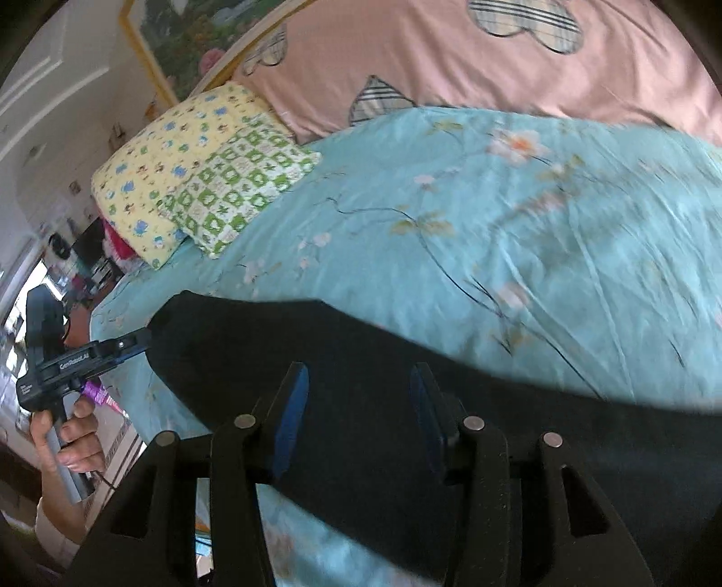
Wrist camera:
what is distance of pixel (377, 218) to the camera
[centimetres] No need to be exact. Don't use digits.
thirty-five centimetres

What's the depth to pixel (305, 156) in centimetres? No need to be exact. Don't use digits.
fifty-nine centimetres

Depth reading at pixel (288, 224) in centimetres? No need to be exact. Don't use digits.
forty-five centimetres

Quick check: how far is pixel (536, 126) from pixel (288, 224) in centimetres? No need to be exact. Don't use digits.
forty-seven centimetres

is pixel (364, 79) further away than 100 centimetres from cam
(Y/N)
N

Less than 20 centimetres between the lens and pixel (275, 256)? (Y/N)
N

